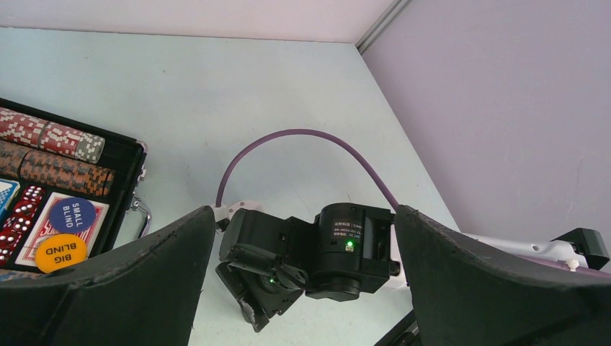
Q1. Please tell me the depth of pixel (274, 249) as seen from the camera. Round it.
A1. About 11 in.

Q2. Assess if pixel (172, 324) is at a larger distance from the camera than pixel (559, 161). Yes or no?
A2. No.

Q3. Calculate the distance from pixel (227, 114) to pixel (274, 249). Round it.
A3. About 16 in.

